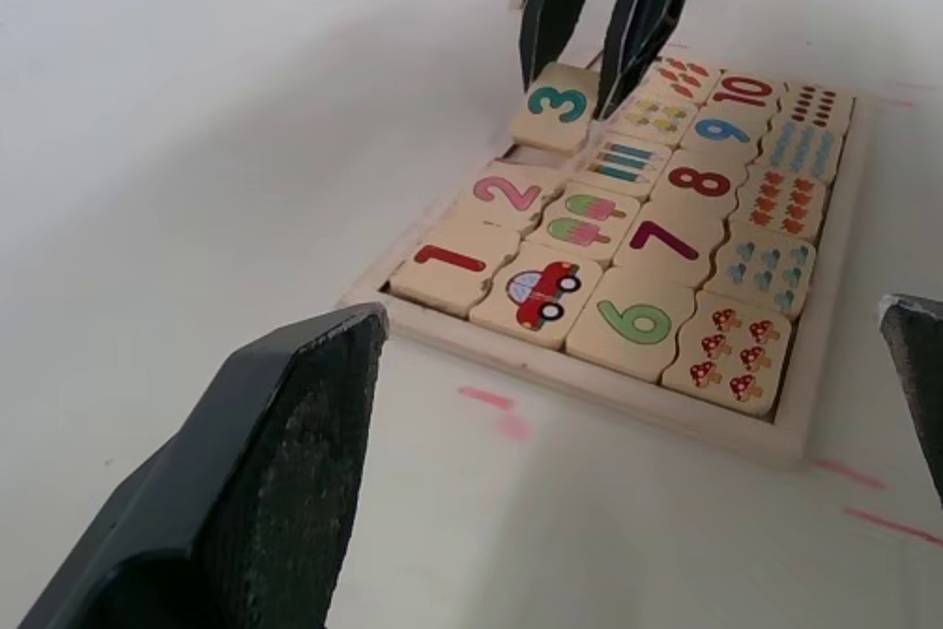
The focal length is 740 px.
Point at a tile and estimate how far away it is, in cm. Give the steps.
Pixel: (635, 313)
Opposite edges: (587, 307), (674, 336)
Size in the image = sqrt((674 - 587)^2 + (336 - 307)^2) = 92 px
Physical size: about 2.5 cm
Depth = focal length * physical size / size in the image = 740 * 2.5 / 92 = 20.1 cm
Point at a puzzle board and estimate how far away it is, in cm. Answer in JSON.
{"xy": [652, 276], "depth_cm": 21.9}
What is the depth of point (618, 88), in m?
0.259
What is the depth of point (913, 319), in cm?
9.6
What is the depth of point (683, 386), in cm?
18.8
